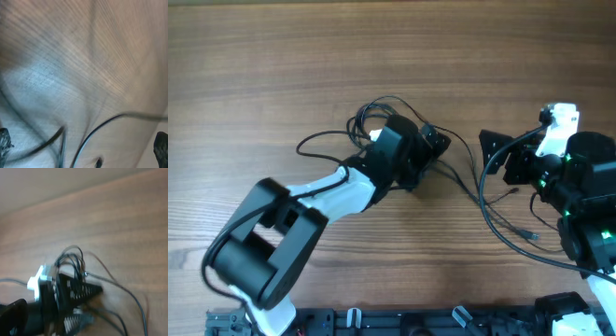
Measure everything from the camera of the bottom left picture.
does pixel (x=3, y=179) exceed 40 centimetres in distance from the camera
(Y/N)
Y
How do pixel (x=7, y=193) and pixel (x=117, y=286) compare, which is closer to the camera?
pixel (x=117, y=286)
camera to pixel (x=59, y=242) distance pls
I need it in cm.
around 50.6 centimetres
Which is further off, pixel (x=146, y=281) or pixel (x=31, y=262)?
pixel (x=31, y=262)
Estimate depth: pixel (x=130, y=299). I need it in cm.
around 30.0 centimetres
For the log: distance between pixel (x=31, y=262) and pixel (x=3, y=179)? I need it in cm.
around 38.0 centimetres
